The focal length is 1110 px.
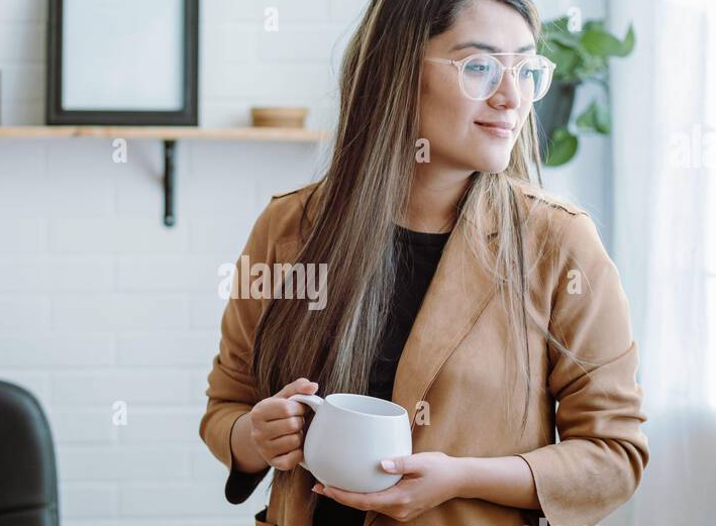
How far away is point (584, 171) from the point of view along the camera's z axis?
2570 mm

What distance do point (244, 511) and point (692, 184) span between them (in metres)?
1.22

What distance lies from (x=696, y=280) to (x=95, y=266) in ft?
4.26

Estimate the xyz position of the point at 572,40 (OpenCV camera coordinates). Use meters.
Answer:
(0.42, -0.43, 2.25)

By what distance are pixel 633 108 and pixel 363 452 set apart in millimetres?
1449

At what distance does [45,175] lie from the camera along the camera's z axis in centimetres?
249

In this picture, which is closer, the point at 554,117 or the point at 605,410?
the point at 605,410

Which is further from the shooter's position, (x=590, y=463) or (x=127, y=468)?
(x=127, y=468)

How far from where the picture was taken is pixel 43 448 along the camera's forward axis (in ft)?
5.49

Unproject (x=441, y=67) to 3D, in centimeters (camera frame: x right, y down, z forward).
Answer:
(9, -22, 127)

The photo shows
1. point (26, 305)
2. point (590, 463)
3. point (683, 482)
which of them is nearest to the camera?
point (590, 463)

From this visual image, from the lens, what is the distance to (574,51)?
2254 mm

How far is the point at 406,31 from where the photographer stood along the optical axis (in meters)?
1.30

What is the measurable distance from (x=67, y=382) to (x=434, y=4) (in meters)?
1.53

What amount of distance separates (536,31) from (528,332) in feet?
1.22

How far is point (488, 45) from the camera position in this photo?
126cm

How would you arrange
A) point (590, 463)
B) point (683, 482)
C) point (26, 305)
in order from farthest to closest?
point (26, 305) → point (683, 482) → point (590, 463)

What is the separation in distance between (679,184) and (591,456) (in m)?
0.98

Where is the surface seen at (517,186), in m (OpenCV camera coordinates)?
(0.18, -0.09, 1.32)

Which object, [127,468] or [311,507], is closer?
[311,507]

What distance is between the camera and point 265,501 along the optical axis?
93.2 inches

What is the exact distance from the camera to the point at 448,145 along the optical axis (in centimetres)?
127

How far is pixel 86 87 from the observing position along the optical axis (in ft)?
8.05
